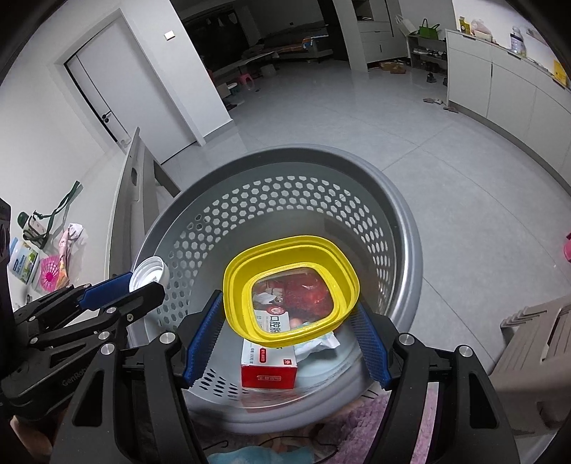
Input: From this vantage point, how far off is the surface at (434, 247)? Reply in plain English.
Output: Estimated at 81.3cm.
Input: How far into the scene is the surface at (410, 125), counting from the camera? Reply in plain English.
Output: 131.5cm from the camera.
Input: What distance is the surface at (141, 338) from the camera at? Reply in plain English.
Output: Roughly 14.7cm.
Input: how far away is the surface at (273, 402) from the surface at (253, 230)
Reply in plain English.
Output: About 23.1cm apart.
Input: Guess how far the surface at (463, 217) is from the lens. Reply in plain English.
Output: About 82.8cm from the camera.
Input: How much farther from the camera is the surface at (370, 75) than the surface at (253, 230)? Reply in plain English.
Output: The surface at (370, 75) sits 184.7cm further back.
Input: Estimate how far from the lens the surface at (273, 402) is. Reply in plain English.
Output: Around 11.2cm.
